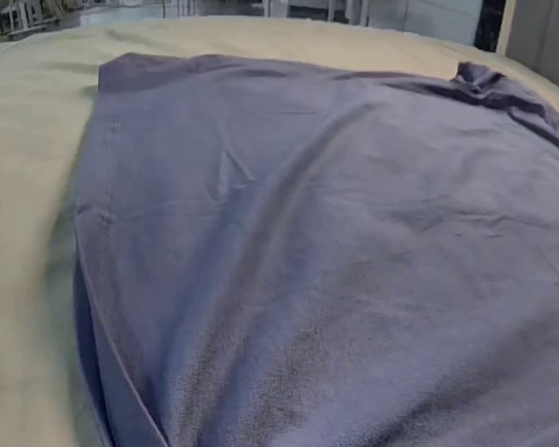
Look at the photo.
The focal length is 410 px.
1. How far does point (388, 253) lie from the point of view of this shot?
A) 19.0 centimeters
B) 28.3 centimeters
A
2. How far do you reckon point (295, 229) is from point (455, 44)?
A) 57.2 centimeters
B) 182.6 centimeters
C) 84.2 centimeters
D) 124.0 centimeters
D
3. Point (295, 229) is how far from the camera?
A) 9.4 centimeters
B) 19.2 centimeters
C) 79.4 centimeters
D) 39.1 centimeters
B
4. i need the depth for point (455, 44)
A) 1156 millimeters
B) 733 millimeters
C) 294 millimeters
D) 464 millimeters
A
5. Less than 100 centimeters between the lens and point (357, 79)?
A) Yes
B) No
A
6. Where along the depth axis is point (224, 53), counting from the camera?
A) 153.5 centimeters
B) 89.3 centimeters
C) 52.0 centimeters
C
